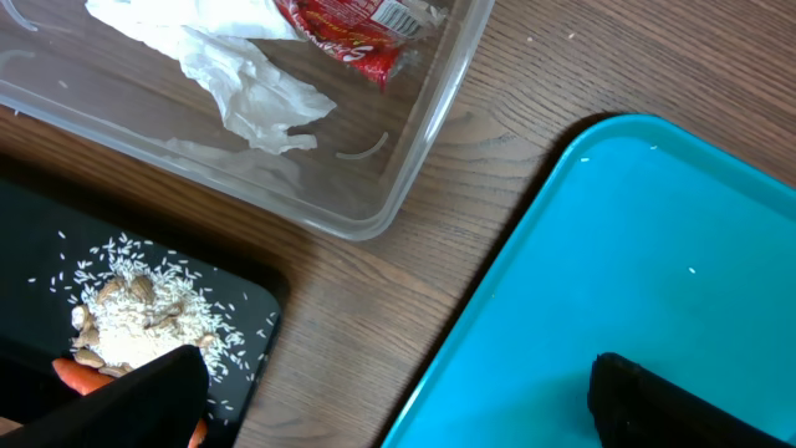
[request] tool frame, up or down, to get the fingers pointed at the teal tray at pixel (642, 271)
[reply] down
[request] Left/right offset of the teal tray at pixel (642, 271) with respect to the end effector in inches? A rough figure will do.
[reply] right 7 inches
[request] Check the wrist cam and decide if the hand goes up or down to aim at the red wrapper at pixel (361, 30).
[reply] up
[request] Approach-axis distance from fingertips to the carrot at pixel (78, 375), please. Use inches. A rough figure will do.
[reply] 6 inches
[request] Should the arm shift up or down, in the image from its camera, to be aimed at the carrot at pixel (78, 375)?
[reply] down
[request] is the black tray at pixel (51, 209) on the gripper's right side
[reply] no
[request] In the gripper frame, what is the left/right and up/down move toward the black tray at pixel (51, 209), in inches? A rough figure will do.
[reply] left 10 inches / down 2 inches
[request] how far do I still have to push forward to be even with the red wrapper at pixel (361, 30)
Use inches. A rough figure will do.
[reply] 7 inches
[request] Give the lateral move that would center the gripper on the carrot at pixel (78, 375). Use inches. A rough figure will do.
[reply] left 10 inches
